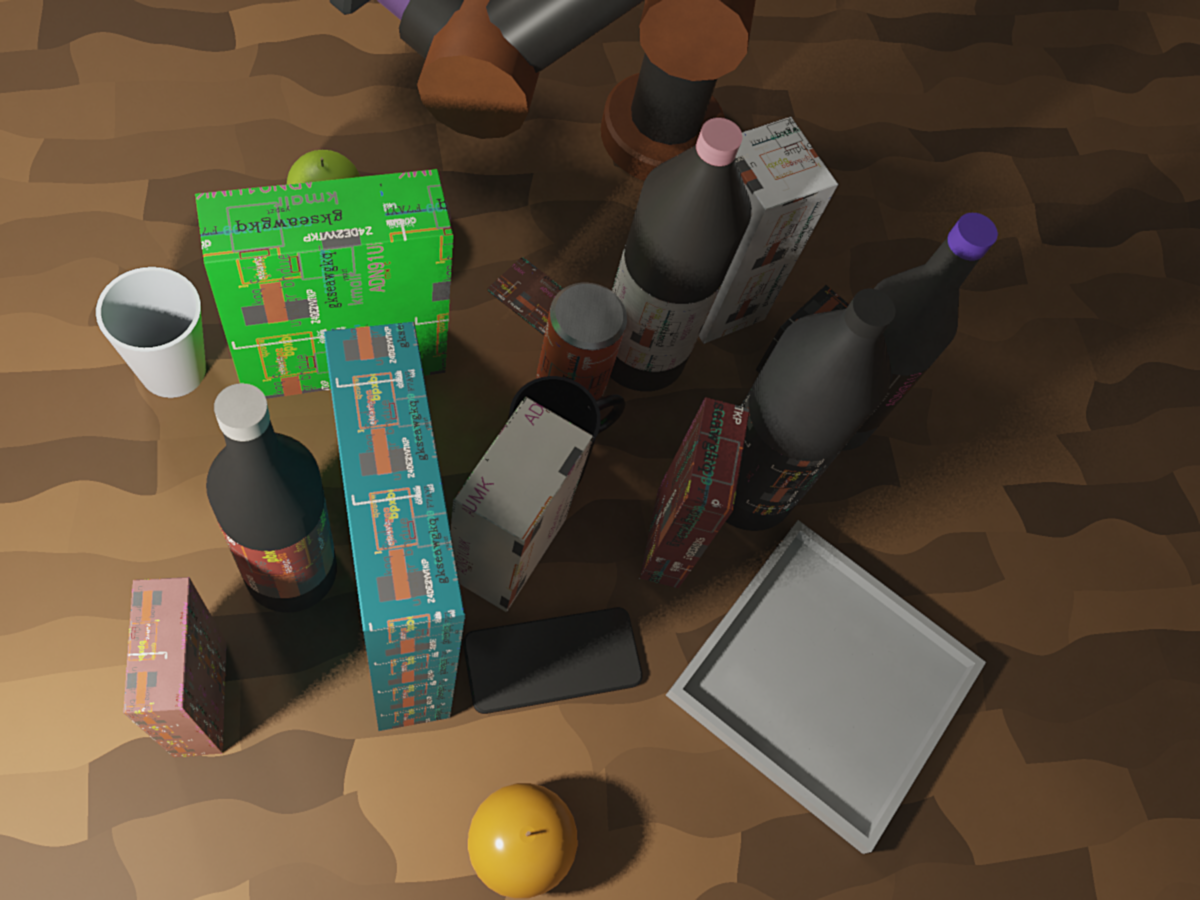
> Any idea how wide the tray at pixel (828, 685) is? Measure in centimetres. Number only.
20.4
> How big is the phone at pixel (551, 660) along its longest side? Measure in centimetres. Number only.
14.2
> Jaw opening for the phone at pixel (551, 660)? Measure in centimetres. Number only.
6.8
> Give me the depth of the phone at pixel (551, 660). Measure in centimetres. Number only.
92.4
